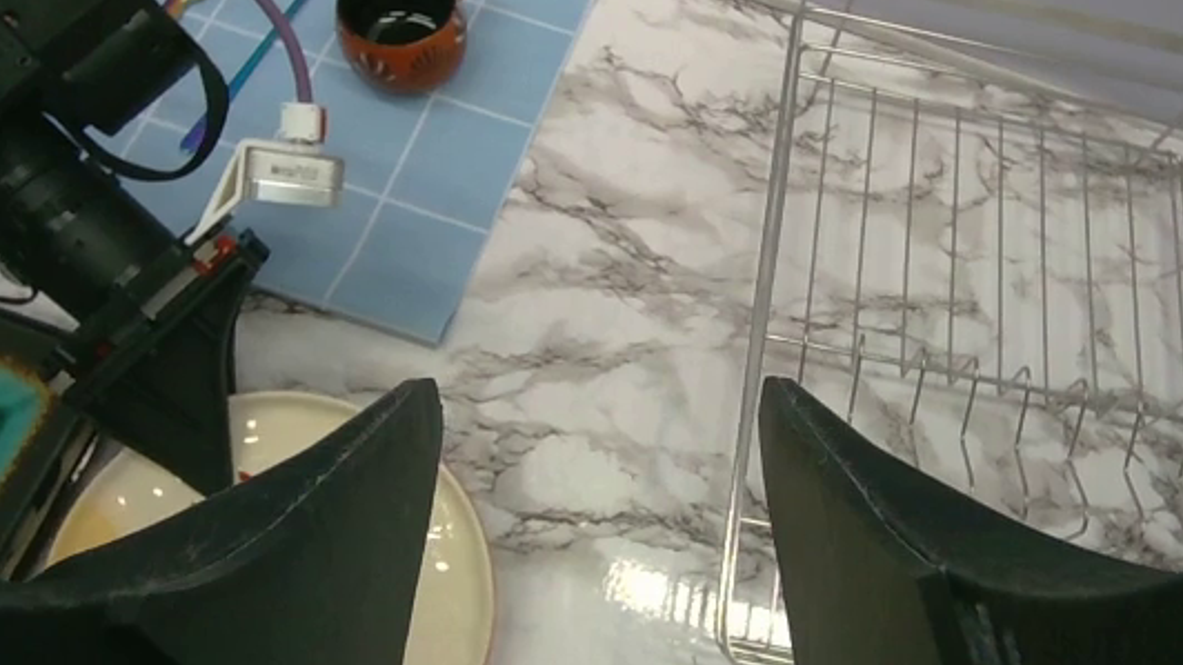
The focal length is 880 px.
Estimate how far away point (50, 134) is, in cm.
36.8
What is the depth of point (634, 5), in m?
0.632
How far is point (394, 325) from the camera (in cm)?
51.7
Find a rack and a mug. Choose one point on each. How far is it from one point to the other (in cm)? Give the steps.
Rack: pixel (1024, 270), depth ≈ 57.9 cm
Mug: pixel (401, 30), depth ≈ 57.6 cm
Difference in the image plane ≈ 44.3 cm
Depth difference = 57.9 − 57.6 = 0.3 cm
Total distance = √(difference in the image plane² + depth difference²) = √(44.3² + 0.3²) = 44.3 cm
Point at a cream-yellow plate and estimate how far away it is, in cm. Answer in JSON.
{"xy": [130, 492], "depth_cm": 45.0}
